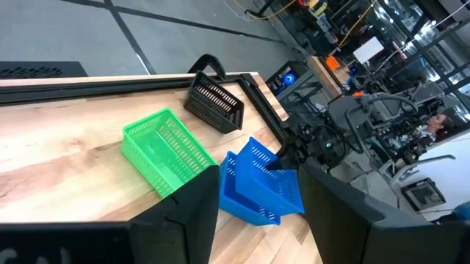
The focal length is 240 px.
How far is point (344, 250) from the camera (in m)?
0.069
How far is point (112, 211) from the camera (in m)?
0.345
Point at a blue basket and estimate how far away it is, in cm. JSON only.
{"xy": [233, 204], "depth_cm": 45.4}
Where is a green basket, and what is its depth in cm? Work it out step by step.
Pixel: (164, 150)
Edges: (140, 171), (188, 130)
Size in the image = √((188 − 140)² + (171 − 130)²) = 63 px
Actual size ≈ 11.6 cm
Depth = focal length × actual size ÷ size in the image = 240 × 11.6 ÷ 63 = 44.2 cm
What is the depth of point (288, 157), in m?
0.504
